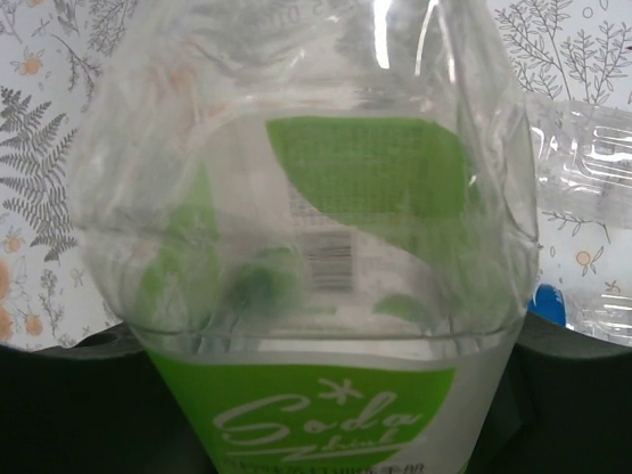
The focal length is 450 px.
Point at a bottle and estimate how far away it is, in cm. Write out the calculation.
Pixel: (613, 166)
Edges: (596, 220), (616, 110)
Apparent size = √((616 − 596)² + (220 − 110)²) = 112 px
Actual size ≈ 7.1 cm
Distance = focal length × actual size / apparent size = 450 × 7.1 / 112 = 28.5 cm
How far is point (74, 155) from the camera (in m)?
0.37
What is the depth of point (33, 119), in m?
0.38
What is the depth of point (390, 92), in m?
0.32
